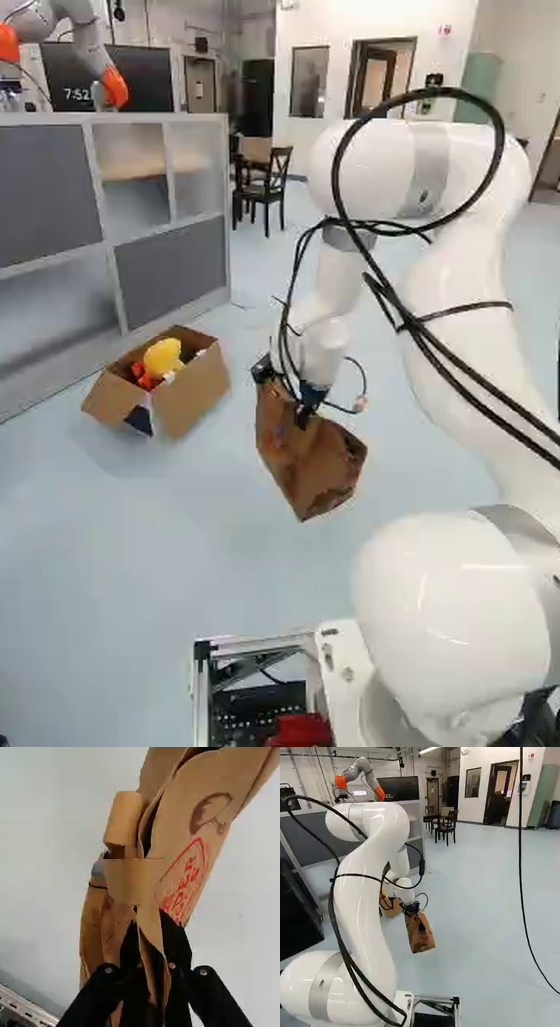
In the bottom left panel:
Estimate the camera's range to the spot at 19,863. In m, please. The camera is 0.627 m from the spot at 19,863.
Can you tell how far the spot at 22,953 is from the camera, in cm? About 66.5 cm from the camera.
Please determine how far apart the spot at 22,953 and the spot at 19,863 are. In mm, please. Best guess: 279 mm.
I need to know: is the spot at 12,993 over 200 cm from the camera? no
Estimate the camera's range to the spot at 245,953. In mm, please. 761 mm.
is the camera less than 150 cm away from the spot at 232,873 yes
